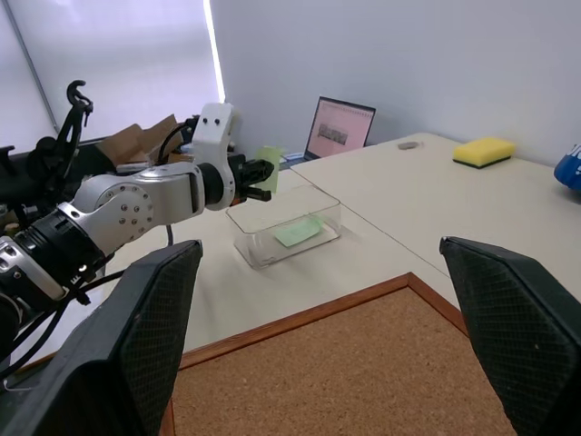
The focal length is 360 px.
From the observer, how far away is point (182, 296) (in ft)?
0.276

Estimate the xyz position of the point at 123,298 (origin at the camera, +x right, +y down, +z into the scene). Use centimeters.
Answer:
(-3.0, 1.5, 6.7)

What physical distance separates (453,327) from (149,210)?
0.982 ft

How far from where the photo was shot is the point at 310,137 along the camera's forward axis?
122.8 centimetres

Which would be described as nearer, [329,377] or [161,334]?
[161,334]

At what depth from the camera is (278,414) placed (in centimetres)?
27.2

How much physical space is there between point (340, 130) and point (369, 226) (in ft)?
2.002

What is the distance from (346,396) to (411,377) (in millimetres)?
56

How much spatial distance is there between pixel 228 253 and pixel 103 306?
453mm

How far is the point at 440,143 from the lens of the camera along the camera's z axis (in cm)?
82.2

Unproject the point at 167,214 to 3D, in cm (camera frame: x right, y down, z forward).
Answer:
(-11.4, -0.3, 34.4)

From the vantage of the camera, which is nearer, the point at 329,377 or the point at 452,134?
the point at 329,377

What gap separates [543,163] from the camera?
0.674 metres

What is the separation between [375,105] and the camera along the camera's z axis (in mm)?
1028

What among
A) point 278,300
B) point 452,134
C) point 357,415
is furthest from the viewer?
point 452,134

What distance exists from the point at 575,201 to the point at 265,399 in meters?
0.533

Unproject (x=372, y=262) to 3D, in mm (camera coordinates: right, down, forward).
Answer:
(110, 58, 452)

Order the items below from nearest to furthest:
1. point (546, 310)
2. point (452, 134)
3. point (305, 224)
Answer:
point (546, 310)
point (305, 224)
point (452, 134)

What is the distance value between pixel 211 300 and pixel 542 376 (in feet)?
1.277

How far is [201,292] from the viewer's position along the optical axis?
1.434 feet

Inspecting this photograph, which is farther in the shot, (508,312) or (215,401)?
(215,401)

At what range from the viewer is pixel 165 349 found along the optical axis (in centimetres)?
7.2

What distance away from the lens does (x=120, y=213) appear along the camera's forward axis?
0.307m
